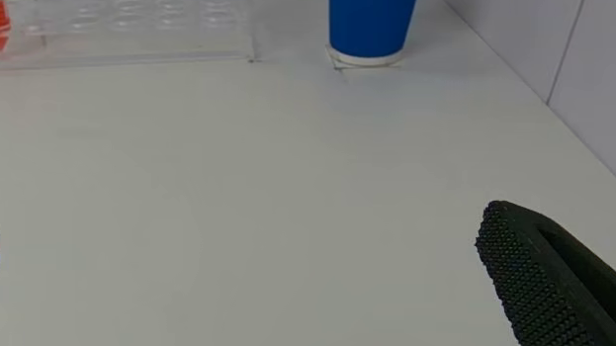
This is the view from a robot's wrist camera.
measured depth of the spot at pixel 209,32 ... 21.8 inches
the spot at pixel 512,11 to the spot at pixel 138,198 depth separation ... 7.0 inches
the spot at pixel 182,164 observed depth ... 15.9 inches
